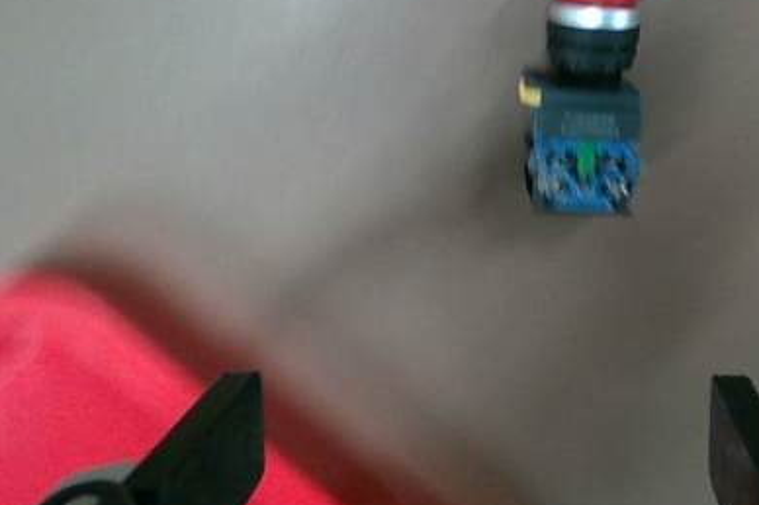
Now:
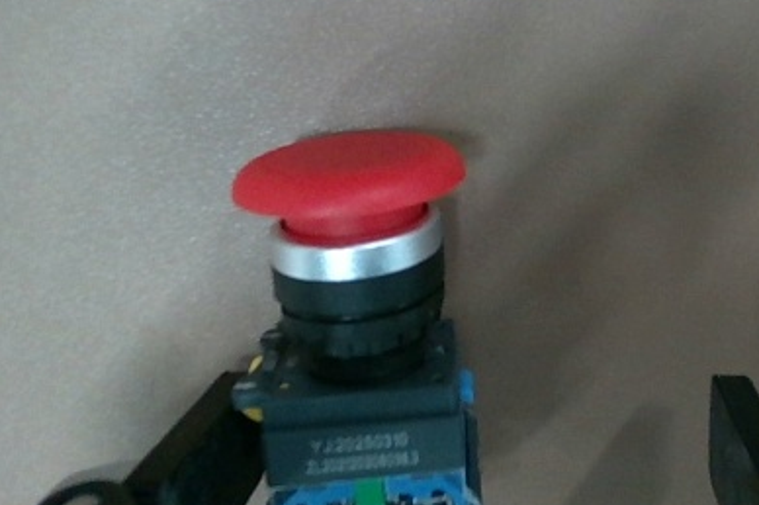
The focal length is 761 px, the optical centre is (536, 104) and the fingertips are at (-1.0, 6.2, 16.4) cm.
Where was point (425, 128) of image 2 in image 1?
out of view
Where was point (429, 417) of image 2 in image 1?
[626, 110]
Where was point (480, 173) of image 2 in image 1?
out of view
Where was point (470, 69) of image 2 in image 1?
out of view
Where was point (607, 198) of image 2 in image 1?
[722, 25]
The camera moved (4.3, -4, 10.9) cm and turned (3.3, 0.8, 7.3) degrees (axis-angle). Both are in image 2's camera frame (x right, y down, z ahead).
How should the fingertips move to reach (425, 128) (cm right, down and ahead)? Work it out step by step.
In image 1: out of view, so can't triangulate
Estimated depth ≈ 14.9 cm
Right of the camera = (x - centre x) * depth / focal length = (425 - 536) * 14.9 / 761 = -2.2 cm
Down from the camera = (y - centre y) * depth / focal length = (128 - 104) * 14.9 / 761 = 0.5 cm
Offset = (right, down, depth) - fingertips = (-2.2, 0.5, 14.9) - (-1.0, 6.2, 16.4) = (-1.2, -5.7, -1.5) cm
Between the fingers? no
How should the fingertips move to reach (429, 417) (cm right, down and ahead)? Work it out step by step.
In image 1: (626, 110)
Lens distortion: small
Without the rotation = (626, 110) rotated by (-3.3, -0.8, -7.3) degrees = (618, 143)
Shift in y = 143 - 417 = -274 px
Pixels from centre = 143 - 104 = 39 px
Depth = (focal length * move down - pixels from centre * move ahead) / shift = (761 * (-4) - 39 * 10.9) / (-274) = (-3044 - 425.1) / (-274) = -3469.1 / (-274) = 12.7 cm
Right of the camera = (x - centre x) * depth / focal length = (429 - 536) * 12.7 / 761 = -1.8 cm
Down from the camera = (y - centre y) * depth / focal length = (417 - 104) * 12.7 / 761 = 5.2 cm
Offset = (right, down, depth) - fingertips = (-1.8, 5.2, 12.7) - (-1.0, 6.2, 16.4) = (-0.8, -1.0, -3.7) cm
Between the fingers? maybe
